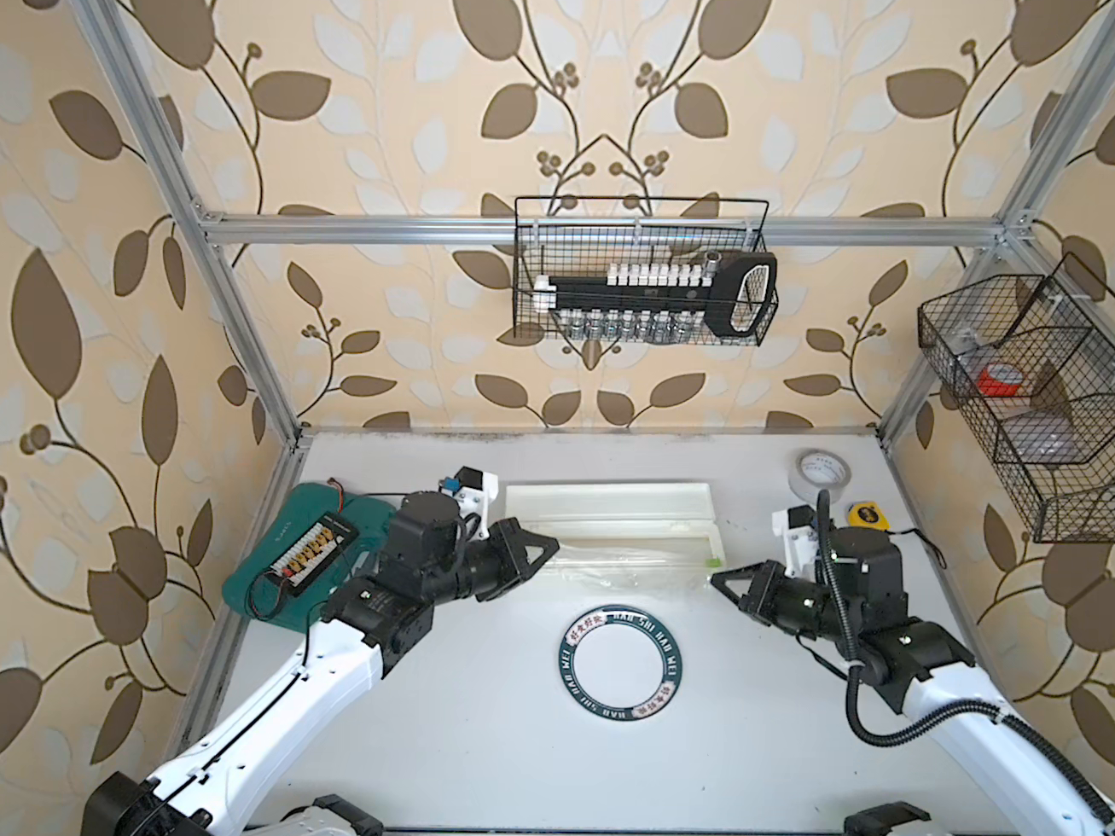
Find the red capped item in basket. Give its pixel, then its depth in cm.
(995, 379), 82.1 cm
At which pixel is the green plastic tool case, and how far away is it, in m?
(251, 590), 0.937 m
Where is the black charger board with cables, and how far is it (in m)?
(300, 564), 0.962 m
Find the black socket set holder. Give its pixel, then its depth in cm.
(730, 296), 85.8 cm
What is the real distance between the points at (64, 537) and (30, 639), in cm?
11.6
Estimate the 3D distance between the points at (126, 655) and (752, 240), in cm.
103.3
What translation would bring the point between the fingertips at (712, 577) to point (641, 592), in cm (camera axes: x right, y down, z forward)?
-8.8, 2.3, 2.1
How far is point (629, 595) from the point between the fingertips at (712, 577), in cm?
10.9
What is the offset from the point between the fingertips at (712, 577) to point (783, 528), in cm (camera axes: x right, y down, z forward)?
7.0, -6.5, -5.4
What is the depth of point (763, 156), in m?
0.869
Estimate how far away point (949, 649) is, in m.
0.568
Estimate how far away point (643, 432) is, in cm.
125.3
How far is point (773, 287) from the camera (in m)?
0.853
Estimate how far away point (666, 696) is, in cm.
88.4
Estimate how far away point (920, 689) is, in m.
0.541
